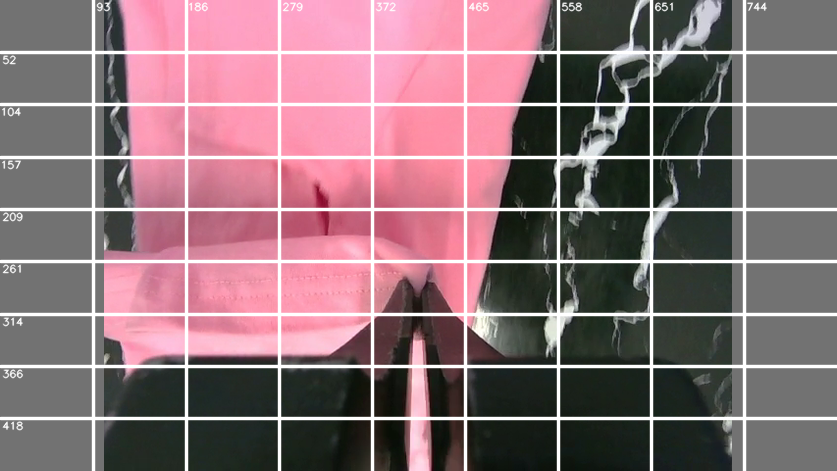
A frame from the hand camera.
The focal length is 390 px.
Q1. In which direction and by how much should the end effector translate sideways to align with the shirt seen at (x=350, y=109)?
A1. 1.4 inches left

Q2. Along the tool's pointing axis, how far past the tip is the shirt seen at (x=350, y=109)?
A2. approximately 4.0 inches

